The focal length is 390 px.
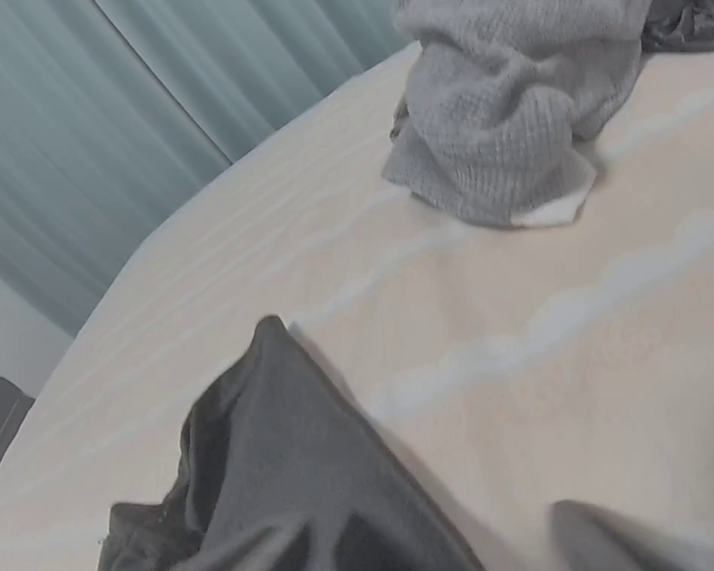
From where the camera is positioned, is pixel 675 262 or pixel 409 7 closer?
pixel 675 262

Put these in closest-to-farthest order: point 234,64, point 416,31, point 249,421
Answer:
point 249,421, point 416,31, point 234,64

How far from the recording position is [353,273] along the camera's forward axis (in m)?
0.202

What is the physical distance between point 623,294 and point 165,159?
168.7 cm

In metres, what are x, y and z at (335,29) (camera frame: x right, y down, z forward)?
(-0.091, -0.826, 1.155)

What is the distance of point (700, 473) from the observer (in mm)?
56

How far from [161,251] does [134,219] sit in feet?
3.610

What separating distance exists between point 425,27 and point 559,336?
0.157 m

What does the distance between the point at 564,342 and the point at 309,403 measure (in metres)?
0.090

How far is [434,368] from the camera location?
0.125m

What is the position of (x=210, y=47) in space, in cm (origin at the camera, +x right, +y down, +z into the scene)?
(-51.7, -80.4, 120.4)

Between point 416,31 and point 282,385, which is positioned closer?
point 282,385

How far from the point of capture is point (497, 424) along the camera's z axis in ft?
0.319

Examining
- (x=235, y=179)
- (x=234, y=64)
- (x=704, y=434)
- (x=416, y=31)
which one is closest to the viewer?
(x=704, y=434)

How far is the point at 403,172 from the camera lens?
18.7 centimetres

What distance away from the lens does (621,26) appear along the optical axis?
16.7 cm

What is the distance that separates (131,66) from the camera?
124.0 centimetres

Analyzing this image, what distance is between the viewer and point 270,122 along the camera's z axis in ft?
4.460

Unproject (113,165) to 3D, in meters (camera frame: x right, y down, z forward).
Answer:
(-1.020, -0.504, 1.495)

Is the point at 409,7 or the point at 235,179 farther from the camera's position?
the point at 235,179

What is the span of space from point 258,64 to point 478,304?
1.393 meters

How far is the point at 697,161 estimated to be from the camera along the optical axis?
113 mm

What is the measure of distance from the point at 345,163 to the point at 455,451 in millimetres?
313
